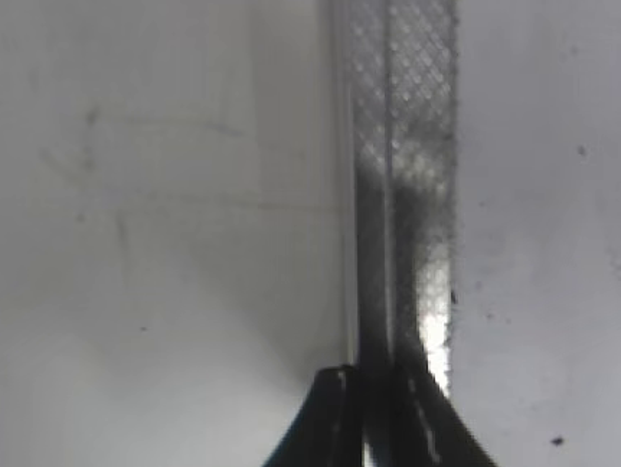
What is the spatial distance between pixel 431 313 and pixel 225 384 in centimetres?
3.8

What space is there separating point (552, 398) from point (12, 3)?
110mm

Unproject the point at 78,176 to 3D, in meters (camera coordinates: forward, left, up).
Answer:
(0.111, 0.035, 0.009)

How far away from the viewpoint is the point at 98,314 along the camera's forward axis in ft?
0.386

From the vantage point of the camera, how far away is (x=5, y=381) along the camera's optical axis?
12.1 cm

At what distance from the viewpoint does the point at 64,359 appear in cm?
11.9

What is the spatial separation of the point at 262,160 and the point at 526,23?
0.047 metres

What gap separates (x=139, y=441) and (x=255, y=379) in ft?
0.075

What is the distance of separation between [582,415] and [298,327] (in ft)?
0.187

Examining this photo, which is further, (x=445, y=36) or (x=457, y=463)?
(x=445, y=36)

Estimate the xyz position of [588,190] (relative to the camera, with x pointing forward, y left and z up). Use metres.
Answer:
(0.119, -0.048, 0.007)

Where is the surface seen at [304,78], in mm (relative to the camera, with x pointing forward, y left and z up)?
(109, 1, 24)

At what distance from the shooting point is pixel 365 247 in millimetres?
117

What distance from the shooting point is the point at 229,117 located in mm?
110

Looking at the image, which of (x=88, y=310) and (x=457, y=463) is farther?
(x=88, y=310)

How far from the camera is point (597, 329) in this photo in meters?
0.127

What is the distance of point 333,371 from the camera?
4.52 inches

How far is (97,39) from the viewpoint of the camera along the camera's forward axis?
105 mm

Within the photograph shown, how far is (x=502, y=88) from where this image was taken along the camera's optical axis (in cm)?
11.2

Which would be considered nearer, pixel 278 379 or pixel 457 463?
pixel 457 463
